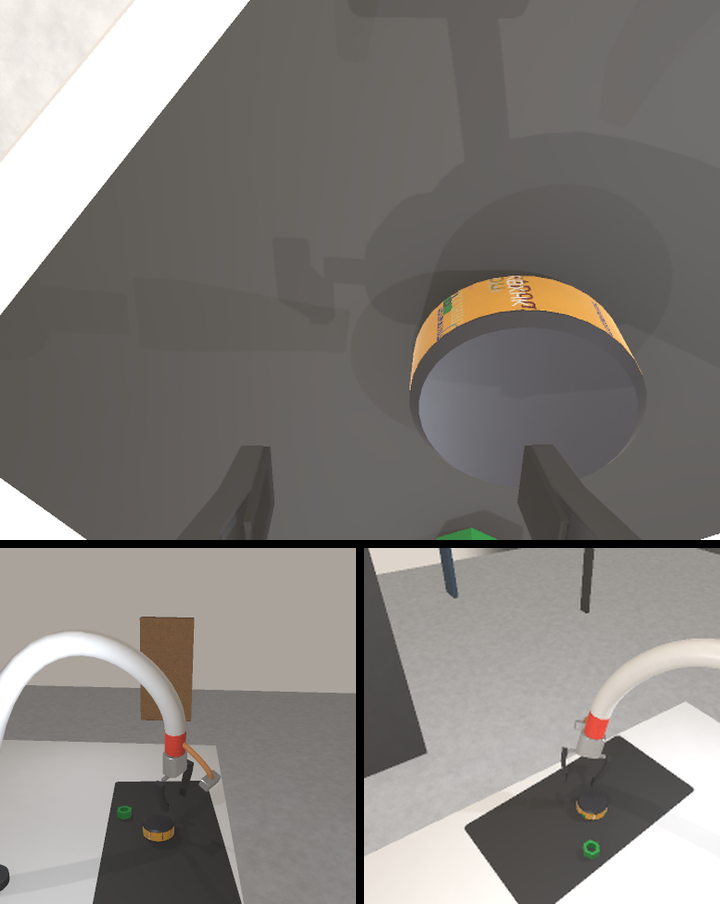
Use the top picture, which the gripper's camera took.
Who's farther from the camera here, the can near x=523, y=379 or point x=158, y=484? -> Point x=158, y=484
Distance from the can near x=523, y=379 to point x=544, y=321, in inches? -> Roughly 0.9 inches
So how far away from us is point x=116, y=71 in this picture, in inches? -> Roughly 7.1 inches
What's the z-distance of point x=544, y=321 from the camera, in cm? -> Roughly 16.1 centimeters
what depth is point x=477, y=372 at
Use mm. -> Roughly 172 millimeters
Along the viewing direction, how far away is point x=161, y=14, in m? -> Roughly 0.169 meters
